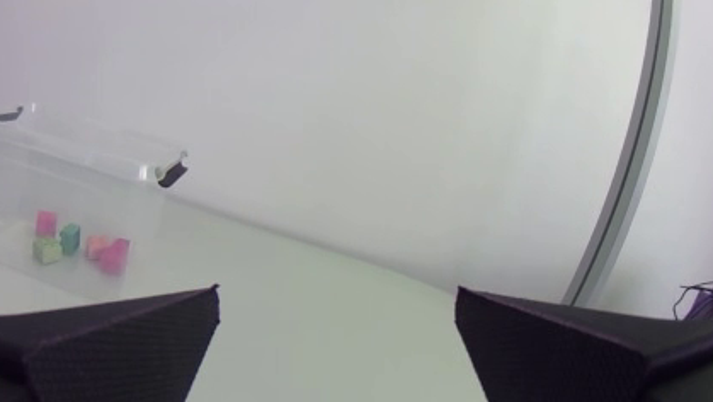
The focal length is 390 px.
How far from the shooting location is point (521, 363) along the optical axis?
0.234ft

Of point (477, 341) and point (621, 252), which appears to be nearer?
point (477, 341)

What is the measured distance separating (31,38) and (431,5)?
0.992 m

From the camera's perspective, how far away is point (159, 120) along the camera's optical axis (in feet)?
2.454

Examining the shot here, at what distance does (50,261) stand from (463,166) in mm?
770

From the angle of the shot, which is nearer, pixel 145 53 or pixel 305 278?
pixel 305 278

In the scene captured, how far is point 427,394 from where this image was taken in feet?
1.409

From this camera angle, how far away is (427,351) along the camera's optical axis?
530mm

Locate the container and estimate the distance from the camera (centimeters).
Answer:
[68,183], 33.3 centimeters

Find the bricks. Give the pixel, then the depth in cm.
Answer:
[72,239], 35.1 cm

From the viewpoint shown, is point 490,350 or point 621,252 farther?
point 621,252

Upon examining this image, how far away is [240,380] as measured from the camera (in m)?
0.350

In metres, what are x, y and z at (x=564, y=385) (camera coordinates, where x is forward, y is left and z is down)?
(0.057, -0.038, 0.033)

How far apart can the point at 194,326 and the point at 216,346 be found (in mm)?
347

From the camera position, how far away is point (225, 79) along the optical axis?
0.740m

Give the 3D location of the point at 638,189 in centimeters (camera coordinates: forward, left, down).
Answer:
(58.9, -53.4, -2.0)

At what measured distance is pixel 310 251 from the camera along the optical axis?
2.525 ft

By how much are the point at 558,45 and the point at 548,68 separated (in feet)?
0.227

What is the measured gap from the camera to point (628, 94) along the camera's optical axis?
2.625ft
